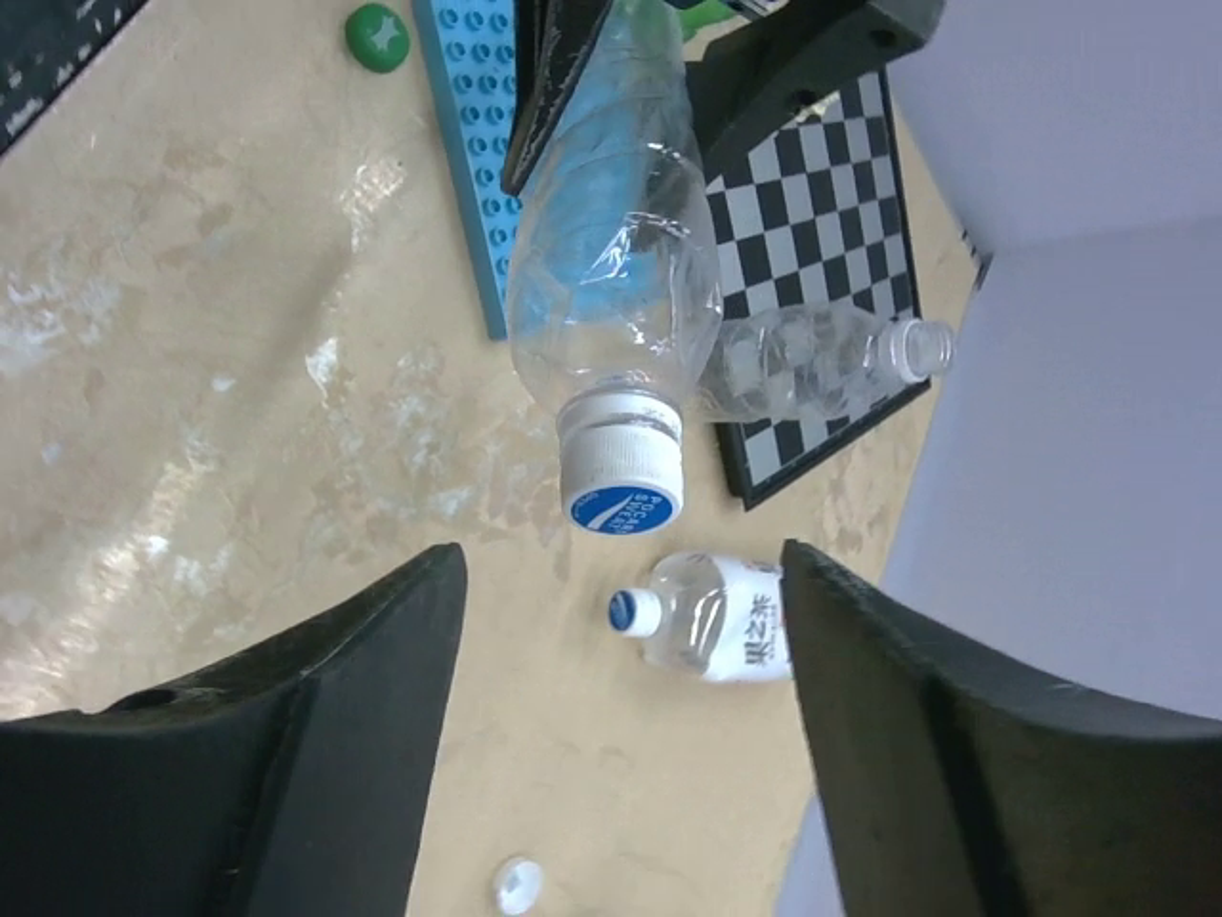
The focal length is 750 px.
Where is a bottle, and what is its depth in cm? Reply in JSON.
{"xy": [707, 619], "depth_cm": 48.0}
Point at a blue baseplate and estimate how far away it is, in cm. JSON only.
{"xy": [464, 33], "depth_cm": 39.2}
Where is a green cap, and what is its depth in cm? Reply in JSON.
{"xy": [375, 33], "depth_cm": 36.5}
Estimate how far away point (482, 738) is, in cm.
43.9
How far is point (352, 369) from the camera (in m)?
0.378
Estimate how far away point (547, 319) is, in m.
0.193
